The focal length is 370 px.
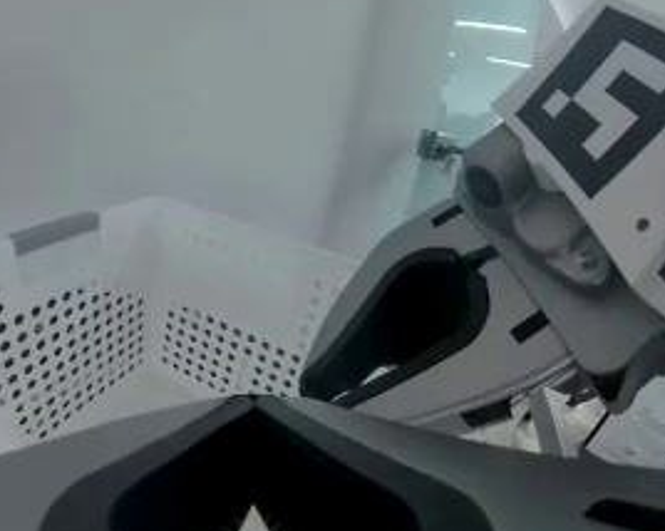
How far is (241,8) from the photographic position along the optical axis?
1.706 feet

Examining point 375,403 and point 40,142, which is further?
point 40,142

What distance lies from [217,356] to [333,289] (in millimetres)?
152

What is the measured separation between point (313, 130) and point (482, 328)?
28.09 inches

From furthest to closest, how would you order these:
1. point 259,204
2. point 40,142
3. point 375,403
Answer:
point 259,204 → point 40,142 → point 375,403

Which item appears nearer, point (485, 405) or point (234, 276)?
point (485, 405)

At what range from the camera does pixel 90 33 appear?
372 mm

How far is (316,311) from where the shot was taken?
346 mm

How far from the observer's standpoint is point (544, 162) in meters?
0.11

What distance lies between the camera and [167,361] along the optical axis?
406 mm

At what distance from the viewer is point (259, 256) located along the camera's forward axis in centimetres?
34.0

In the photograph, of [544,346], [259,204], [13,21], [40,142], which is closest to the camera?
[544,346]

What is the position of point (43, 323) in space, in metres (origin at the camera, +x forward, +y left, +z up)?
(0.234, 0.217, -0.052)

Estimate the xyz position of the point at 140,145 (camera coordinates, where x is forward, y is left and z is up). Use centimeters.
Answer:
(50.5, 29.4, 18.4)

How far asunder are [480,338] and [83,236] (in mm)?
278

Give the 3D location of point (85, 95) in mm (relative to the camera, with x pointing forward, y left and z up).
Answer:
(407, 335, 232)

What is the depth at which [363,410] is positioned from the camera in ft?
0.48

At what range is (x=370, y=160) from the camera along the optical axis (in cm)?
95.1

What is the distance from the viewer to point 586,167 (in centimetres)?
10.0

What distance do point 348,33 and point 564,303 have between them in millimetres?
784

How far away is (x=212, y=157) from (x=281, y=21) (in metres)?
0.29

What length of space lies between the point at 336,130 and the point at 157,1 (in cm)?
48.1

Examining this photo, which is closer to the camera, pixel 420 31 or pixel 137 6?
pixel 137 6
